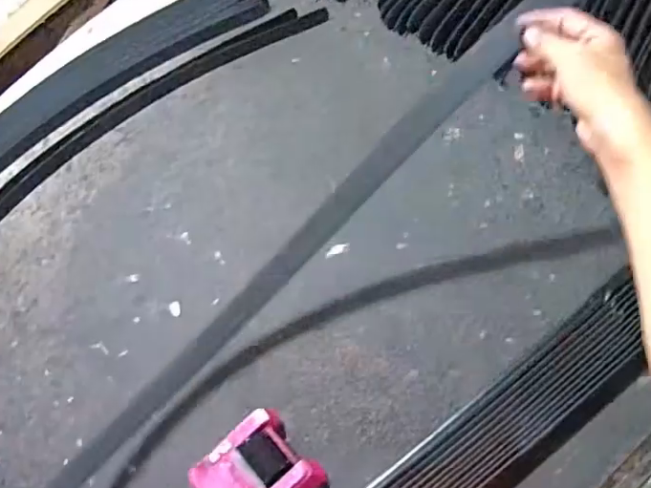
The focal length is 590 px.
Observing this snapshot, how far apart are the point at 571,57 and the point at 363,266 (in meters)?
0.347

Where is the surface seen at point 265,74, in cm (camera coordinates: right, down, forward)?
(-9.2, -26.2, 87.3)

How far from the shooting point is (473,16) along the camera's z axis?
814 mm

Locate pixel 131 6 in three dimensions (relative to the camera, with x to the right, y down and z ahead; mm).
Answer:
(-395, -505, 1097)

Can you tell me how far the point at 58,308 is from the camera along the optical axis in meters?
0.749

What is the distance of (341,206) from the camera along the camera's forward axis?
0.599 metres

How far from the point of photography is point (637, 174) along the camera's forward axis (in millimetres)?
352

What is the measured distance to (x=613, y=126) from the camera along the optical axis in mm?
367

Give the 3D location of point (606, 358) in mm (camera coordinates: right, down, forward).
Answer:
(279, 105, 530)

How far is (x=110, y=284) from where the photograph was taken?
74.2 centimetres

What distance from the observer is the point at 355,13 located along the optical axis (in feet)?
2.943

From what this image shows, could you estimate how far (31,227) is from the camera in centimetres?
84.1

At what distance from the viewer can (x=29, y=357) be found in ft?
2.362
